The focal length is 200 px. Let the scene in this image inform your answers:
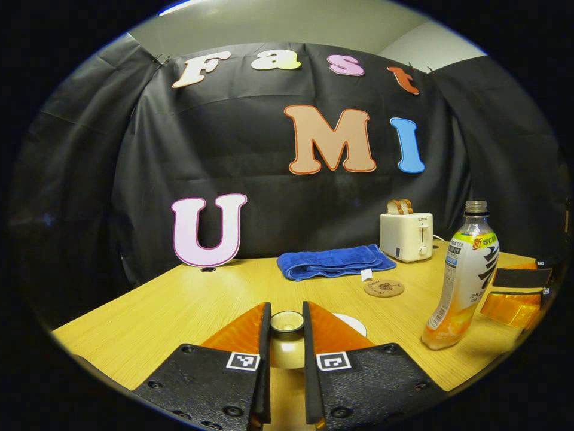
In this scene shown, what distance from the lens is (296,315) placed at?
0.123 meters

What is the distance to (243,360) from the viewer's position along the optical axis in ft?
0.196

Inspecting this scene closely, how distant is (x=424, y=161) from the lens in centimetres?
67.9

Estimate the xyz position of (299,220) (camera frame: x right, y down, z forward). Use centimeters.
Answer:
(4.6, 2.0, 68.0)

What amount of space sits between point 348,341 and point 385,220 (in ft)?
2.023

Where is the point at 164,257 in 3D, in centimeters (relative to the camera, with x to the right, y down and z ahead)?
(-46.9, 18.0, 61.0)

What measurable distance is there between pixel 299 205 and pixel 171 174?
1.687 feet

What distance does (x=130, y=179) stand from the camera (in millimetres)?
538

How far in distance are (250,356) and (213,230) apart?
651 mm

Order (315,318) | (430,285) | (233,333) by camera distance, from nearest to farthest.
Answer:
(233,333) < (315,318) < (430,285)

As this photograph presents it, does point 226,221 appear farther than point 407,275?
Yes

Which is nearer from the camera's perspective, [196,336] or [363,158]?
[196,336]

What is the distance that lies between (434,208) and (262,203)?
764 mm

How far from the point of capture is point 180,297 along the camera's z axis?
330 millimetres

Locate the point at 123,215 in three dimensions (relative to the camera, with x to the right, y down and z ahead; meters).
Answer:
(-0.609, -0.007, 0.521)

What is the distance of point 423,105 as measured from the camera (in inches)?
26.51

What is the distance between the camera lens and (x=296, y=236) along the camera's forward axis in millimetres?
683

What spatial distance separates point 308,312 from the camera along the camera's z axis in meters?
0.123

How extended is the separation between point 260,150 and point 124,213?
58.6 cm

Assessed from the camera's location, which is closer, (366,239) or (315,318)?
(315,318)

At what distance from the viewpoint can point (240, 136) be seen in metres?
0.652

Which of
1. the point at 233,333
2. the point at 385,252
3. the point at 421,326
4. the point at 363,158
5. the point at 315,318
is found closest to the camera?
the point at 233,333

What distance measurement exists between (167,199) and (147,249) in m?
0.235
